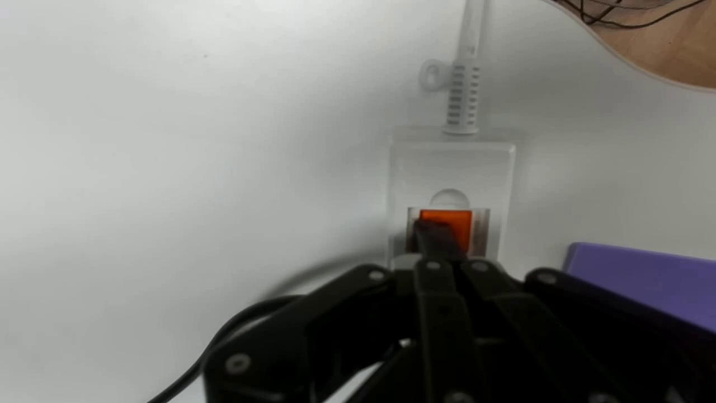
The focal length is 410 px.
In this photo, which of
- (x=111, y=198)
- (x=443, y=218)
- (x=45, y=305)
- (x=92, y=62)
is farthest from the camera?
(x=45, y=305)

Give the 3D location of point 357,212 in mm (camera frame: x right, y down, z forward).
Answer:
(-1, 5, 210)

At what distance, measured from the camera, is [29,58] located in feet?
0.631

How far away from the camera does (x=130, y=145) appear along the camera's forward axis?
0.668ft

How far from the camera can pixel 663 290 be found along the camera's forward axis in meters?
0.219

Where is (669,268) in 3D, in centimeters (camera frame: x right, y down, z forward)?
(16.1, 3.4, 21.4)

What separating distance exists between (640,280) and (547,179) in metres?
0.078

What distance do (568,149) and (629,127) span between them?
28 millimetres

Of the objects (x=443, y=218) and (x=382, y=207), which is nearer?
(x=443, y=218)

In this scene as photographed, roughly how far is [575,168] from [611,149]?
1.8cm

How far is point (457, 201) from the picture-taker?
165 millimetres

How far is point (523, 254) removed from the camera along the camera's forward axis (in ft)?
0.704

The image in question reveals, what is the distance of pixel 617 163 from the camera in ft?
0.646

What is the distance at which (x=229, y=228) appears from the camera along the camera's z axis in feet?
0.708

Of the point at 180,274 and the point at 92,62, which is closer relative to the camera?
the point at 92,62

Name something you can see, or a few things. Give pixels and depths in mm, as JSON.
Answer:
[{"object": "red-orange switch", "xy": [460, 219], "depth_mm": 168}]

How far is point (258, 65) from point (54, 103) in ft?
0.337

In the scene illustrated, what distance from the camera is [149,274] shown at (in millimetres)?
227
